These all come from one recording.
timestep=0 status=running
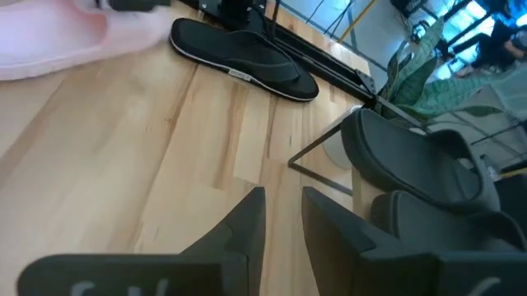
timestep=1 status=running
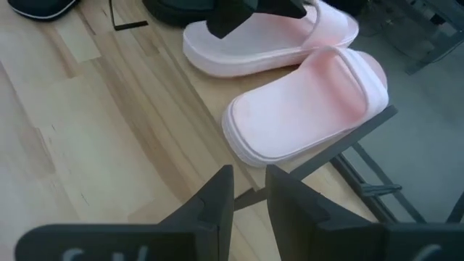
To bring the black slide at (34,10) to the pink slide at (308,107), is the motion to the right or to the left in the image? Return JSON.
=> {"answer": "right"}
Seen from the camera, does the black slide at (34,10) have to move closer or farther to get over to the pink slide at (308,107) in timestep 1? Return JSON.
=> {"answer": "closer"}
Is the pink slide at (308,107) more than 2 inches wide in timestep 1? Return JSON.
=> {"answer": true}
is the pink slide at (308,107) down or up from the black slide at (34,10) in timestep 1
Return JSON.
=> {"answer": "down"}
